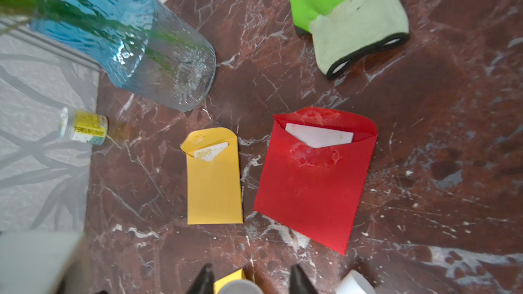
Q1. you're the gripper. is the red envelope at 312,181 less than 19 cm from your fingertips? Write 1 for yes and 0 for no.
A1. 1

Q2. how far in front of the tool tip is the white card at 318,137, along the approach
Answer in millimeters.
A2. About 137 mm.

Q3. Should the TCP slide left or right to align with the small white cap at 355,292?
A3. Right.

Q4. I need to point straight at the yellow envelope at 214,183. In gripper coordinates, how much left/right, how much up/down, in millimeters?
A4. Left: 55 mm and down: 75 mm.

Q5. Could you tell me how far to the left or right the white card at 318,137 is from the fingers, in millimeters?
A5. Right: 71 mm.

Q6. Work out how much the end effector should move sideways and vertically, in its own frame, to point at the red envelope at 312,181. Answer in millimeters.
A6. Right: 65 mm and down: 26 mm.

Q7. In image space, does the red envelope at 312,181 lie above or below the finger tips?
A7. Above.

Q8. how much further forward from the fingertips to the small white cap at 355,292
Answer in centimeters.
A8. About 3.8 cm.

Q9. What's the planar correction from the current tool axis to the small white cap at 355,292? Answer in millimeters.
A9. Right: 85 mm and down: 76 mm.

